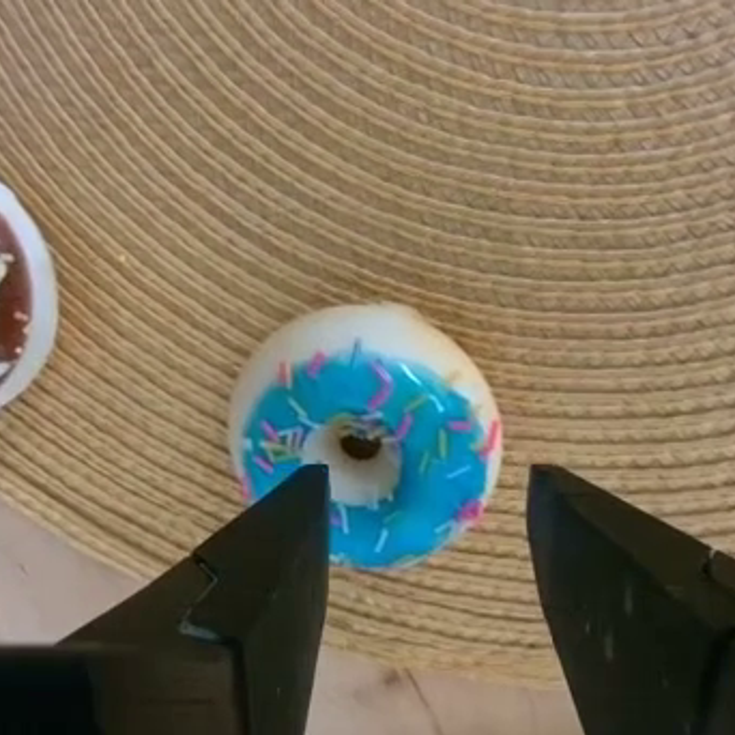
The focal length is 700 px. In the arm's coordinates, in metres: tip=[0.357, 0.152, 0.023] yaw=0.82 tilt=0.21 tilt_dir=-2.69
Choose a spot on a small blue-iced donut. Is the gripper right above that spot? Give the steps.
Small blue-iced donut: pixel (364, 398)
Going straight down, the gripper lands at: (451, 477)
Error right in the image ≈ -0.014 m
Error up in the image ≈ 0.014 m
Image right, in the arm's axes = (cos(yaw), sin(yaw)) = (cos(0.82), sin(0.82)) = (0.682, 0.731)
Image up, in the arm's axes = (-sin(yaw), cos(yaw)) = (-0.731, 0.682)
Move = error right * image right + error up * image up = -0.014 * (0.682, 0.731) + 0.014 * (-0.731, 0.682) = (-0.020, -0.001) m
Target = tip + move = (0.357, 0.152) + (-0.020, -0.001) = (0.337, 0.151) m
Distance to move = sqrt((-0.020)^2 + (-0.001)^2) = 0.02002 m
Lined up (within 0.02 m)? 0.02002 >= 0.02, so no
